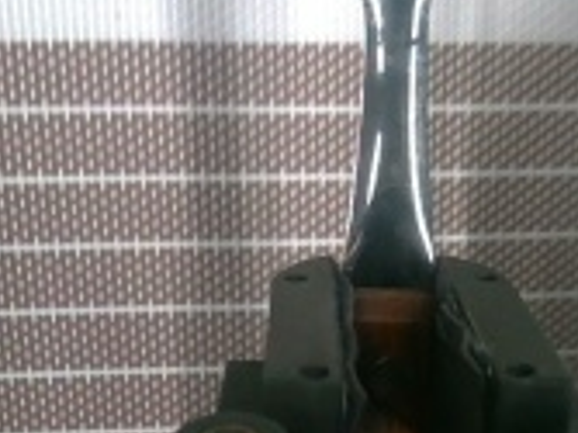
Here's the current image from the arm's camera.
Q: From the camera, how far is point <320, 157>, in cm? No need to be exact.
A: Roughly 15 cm.
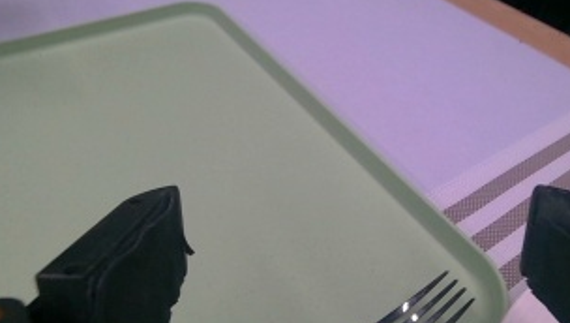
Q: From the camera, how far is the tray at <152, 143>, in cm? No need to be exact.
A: Roughly 28 cm.
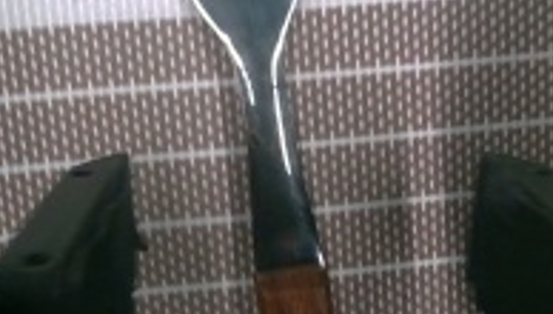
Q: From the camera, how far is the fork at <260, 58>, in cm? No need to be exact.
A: Roughly 11 cm.
